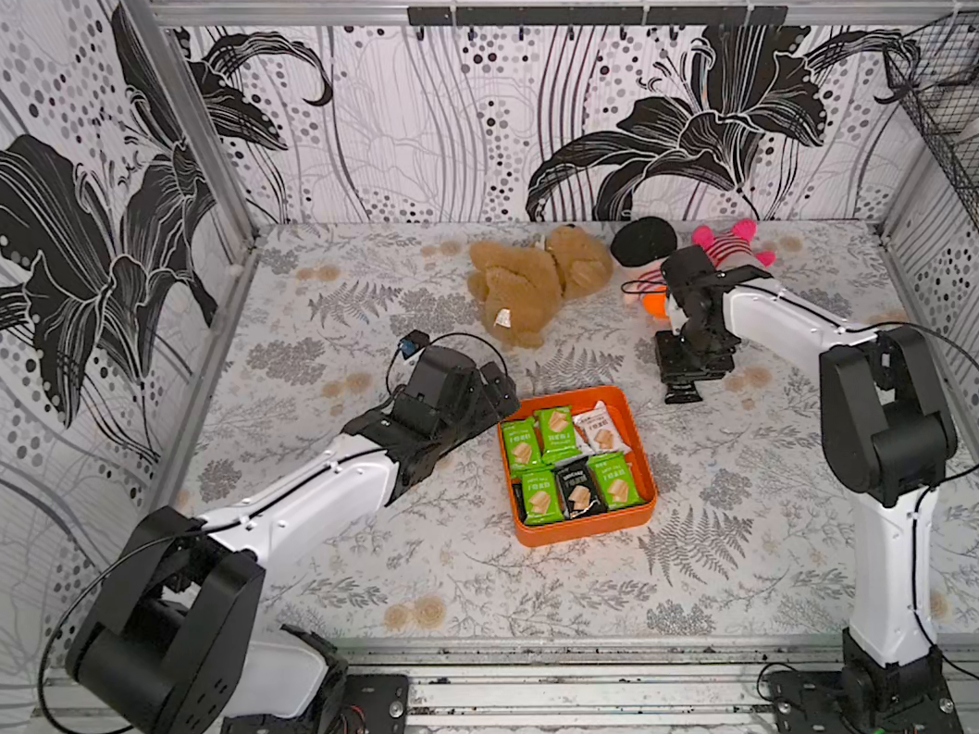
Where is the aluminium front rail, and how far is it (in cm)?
(573, 693), 76.4 cm
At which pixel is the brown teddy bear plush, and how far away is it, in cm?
(523, 291), 101.3 cm
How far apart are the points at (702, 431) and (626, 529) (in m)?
0.190
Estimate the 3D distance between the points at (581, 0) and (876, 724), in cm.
92.9
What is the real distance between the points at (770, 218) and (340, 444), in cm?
94.1
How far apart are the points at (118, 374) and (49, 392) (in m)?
0.123
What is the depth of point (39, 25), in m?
0.752
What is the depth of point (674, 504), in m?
0.908
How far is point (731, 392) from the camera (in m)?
1.022
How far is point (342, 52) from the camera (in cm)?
100.5
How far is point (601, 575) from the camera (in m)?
0.849
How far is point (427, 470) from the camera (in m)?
0.666
